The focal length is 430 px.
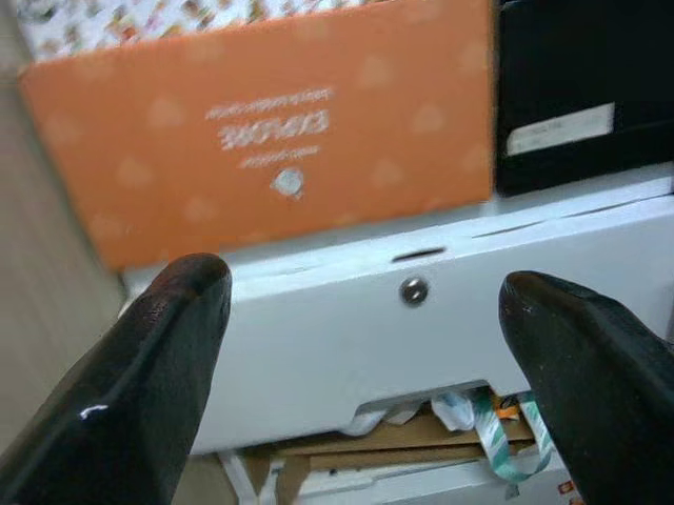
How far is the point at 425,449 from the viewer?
16.96 inches

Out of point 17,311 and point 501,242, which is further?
point 501,242

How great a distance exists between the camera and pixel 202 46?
0.801 feet

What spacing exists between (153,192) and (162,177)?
13 mm

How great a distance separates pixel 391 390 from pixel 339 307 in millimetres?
95

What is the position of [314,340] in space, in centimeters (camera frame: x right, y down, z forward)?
(-2.0, 6.8, 32.7)

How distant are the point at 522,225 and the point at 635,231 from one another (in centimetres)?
7.9

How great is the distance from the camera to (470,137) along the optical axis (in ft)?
0.903

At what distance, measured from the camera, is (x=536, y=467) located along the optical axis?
0.426 metres

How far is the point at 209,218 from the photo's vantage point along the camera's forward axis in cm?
29.3

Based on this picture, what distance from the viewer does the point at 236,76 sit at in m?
0.252

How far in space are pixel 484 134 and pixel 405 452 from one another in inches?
12.57

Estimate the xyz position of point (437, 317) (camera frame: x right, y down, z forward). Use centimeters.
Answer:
(7.3, 5.0, 32.3)

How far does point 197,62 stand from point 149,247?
131 millimetres

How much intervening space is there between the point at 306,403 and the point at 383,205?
7.09 inches

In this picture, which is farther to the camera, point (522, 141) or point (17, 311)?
point (522, 141)

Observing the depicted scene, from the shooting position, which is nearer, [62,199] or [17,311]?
[17,311]

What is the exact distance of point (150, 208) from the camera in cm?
28.9

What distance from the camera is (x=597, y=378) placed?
0.066 meters

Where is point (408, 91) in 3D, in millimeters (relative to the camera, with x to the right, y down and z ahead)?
(41, -97, 260)

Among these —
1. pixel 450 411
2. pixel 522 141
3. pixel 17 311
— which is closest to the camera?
pixel 17 311

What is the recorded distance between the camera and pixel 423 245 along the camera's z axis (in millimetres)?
308

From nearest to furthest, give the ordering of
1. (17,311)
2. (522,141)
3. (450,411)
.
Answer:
(17,311)
(522,141)
(450,411)
